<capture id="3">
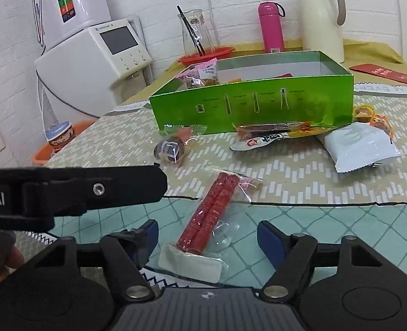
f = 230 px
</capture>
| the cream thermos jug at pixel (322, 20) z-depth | 50.2 cm. |
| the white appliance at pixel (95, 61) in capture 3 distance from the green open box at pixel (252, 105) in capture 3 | 64.1 cm. |
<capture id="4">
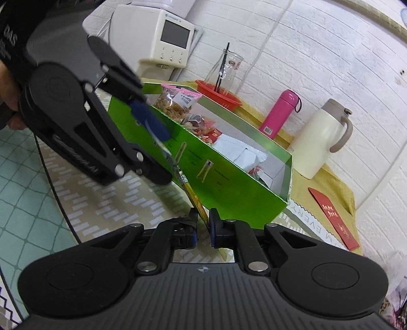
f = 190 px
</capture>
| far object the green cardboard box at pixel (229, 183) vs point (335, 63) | Point (335, 63). |
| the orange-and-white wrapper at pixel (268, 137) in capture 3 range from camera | 25.2 cm. |
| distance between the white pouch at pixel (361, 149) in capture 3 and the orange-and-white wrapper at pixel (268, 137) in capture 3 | 10.4 cm. |
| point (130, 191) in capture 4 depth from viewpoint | 19.3 cm. |
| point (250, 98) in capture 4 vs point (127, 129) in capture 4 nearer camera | Point (127, 129) in capture 4. |
